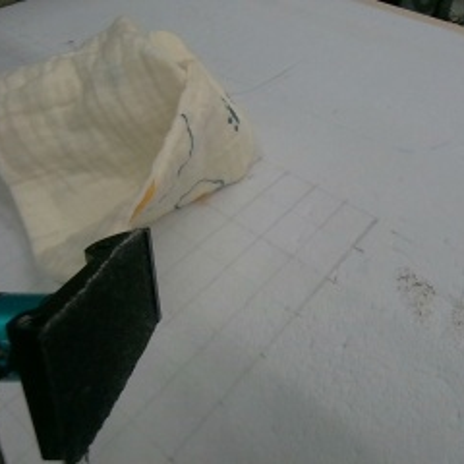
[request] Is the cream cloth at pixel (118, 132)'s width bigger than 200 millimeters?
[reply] No
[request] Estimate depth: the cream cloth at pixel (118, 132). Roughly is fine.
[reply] I'd estimate 202 millimeters.
